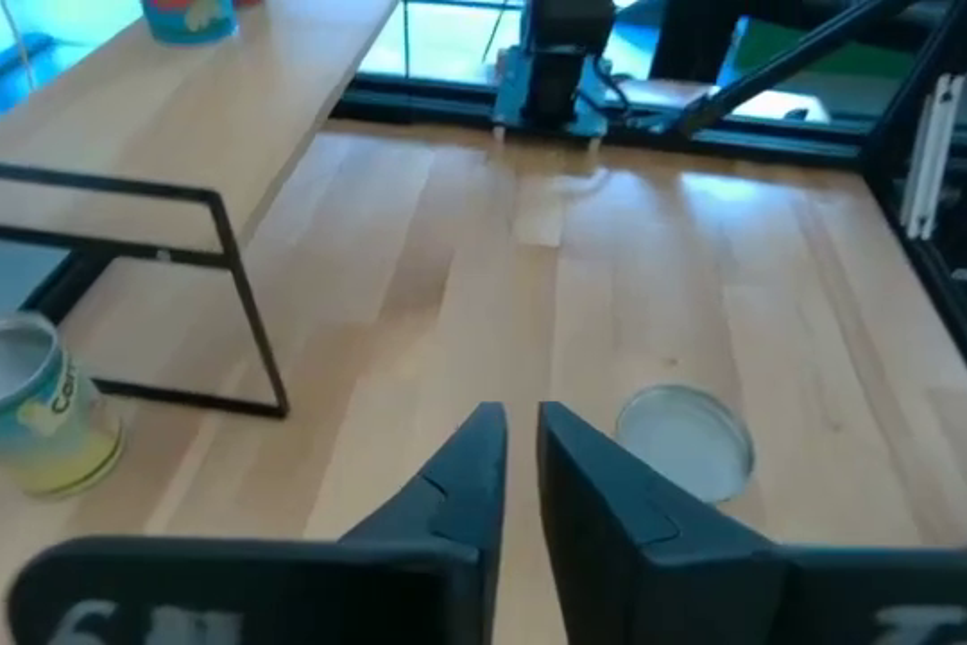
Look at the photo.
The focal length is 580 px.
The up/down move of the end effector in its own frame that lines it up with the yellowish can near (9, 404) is 8.0 cm down.
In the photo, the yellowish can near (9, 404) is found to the left of the gripper.
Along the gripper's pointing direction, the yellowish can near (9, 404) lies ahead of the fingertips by 16.3 cm.
